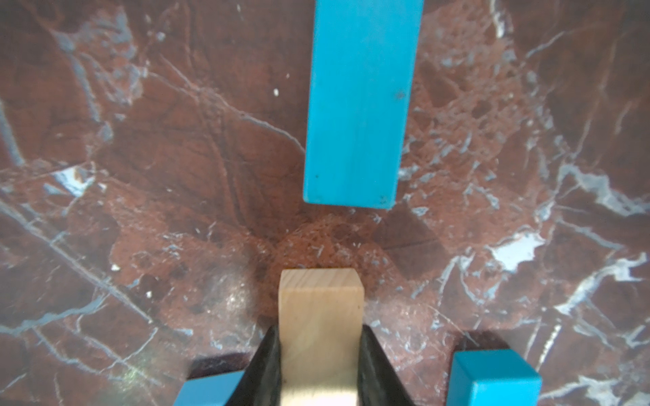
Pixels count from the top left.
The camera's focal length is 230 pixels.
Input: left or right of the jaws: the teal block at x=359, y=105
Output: right
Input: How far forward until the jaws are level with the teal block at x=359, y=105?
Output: approximately 0.9cm
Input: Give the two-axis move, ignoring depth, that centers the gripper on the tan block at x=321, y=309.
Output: right by 0.0cm, then up by 2.1cm
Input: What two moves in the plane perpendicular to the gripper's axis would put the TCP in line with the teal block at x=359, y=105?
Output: right by 1.1cm, then up by 8.2cm
